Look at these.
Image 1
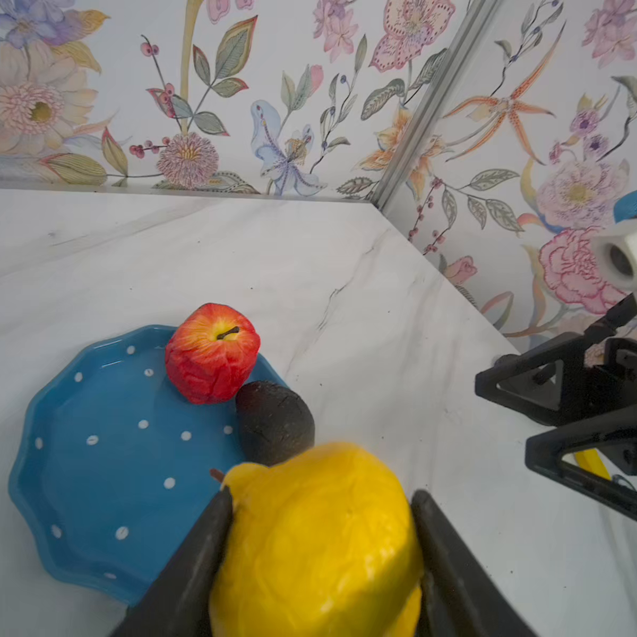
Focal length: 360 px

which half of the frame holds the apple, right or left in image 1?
left

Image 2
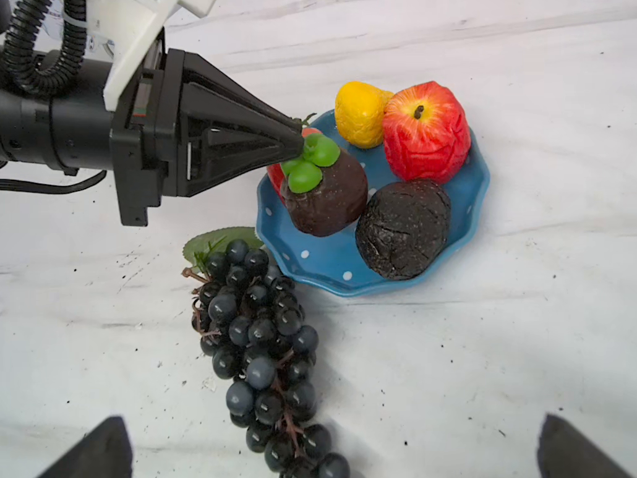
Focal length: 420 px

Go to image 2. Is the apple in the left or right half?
right

